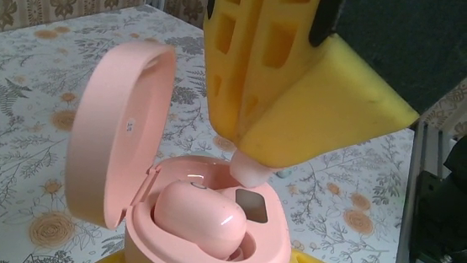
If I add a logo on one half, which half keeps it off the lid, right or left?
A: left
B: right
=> B
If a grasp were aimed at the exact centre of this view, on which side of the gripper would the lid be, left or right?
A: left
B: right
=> A
